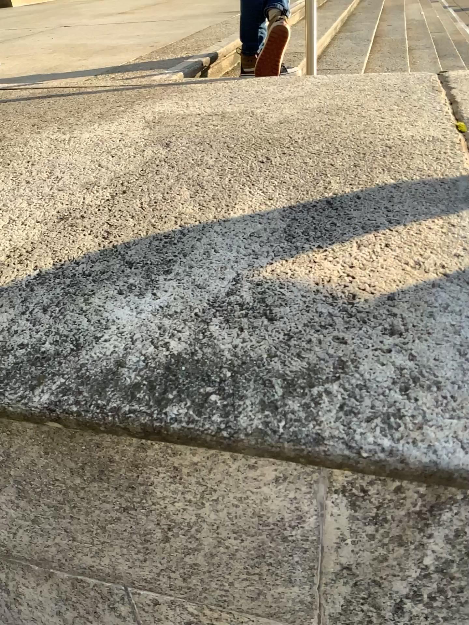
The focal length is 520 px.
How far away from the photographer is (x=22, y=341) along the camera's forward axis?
1.82 ft

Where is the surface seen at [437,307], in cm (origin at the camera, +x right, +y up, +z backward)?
(21, 0, -52)

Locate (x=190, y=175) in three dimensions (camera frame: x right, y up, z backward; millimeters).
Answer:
(-71, 217, -863)

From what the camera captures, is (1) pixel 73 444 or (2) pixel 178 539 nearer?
(1) pixel 73 444

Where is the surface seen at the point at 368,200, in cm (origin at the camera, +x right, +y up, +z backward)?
(19, 15, -73)

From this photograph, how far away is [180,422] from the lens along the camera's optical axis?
44 centimetres

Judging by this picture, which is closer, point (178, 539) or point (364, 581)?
point (364, 581)

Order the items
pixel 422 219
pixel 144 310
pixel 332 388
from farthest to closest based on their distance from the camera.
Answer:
1. pixel 422 219
2. pixel 144 310
3. pixel 332 388

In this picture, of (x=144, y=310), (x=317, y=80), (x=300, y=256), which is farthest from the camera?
(x=317, y=80)

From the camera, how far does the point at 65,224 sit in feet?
2.49

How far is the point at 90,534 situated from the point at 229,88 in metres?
1.22

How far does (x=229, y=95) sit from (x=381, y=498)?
1.15 meters

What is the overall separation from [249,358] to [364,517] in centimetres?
29

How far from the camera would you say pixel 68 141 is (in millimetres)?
1095

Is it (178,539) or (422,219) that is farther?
(178,539)

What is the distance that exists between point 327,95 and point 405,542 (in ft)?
3.46

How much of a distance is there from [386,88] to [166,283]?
102 cm

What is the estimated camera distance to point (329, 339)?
0.50 meters

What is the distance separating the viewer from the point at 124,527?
780 millimetres

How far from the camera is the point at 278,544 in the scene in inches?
27.6

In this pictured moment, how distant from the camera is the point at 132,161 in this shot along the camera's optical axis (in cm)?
95

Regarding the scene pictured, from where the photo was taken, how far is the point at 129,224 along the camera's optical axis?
73 centimetres

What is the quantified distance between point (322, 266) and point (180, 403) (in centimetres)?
25
